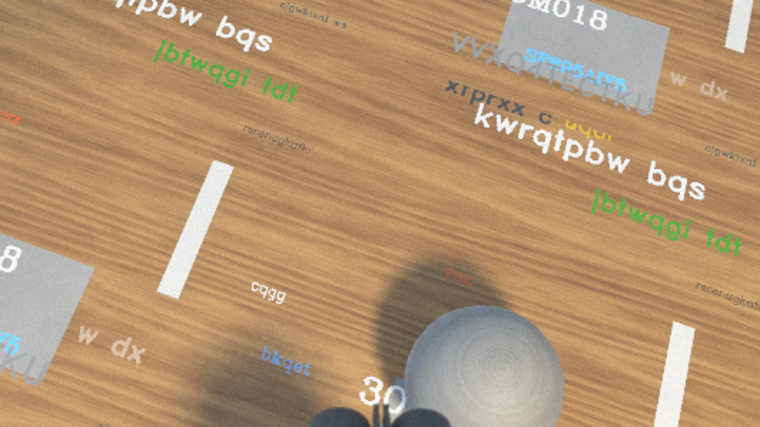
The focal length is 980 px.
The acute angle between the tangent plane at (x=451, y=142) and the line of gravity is 90°.
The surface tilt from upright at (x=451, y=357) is 54°.
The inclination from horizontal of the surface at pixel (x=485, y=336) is 25°.
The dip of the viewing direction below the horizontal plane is 67°.
